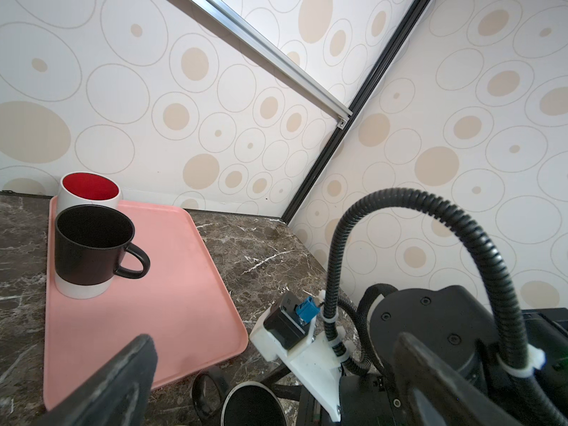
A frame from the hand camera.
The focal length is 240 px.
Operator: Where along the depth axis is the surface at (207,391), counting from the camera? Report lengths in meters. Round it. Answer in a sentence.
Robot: The surface at (207,391) has a depth from the camera of 0.33 meters.
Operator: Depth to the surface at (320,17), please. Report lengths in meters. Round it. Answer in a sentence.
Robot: From the lens, the surface at (320,17) is about 0.58 meters away.
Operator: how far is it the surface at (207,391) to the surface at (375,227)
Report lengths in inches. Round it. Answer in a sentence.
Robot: Measured in 3D, the distance from the surface at (207,391) to the surface at (375,227) is 25 inches.
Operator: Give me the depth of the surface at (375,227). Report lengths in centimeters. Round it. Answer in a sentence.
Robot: The camera is separated from the surface at (375,227) by 79 centimeters.
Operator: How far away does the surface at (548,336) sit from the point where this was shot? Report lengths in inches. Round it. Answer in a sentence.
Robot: The surface at (548,336) appears at a camera distance of 7 inches.
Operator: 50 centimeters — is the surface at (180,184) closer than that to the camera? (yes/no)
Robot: No.
